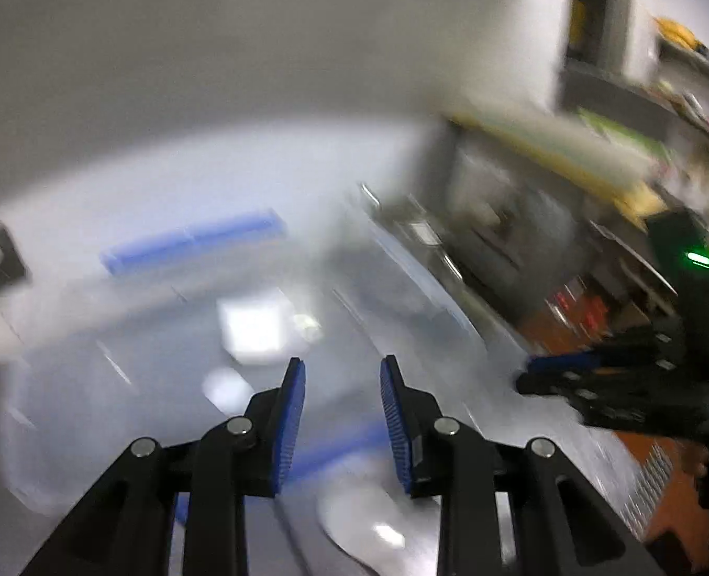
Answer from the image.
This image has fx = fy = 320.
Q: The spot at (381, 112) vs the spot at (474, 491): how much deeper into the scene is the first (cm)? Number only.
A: 35.0
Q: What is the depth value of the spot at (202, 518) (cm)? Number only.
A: 4.6
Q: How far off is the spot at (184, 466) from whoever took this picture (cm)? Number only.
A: 6.4
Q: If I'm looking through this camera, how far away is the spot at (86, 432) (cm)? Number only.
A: 25.6
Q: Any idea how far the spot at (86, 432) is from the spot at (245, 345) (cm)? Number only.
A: 24.9
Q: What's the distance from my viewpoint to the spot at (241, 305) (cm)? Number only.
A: 44.4
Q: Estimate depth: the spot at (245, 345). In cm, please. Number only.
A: 39.6
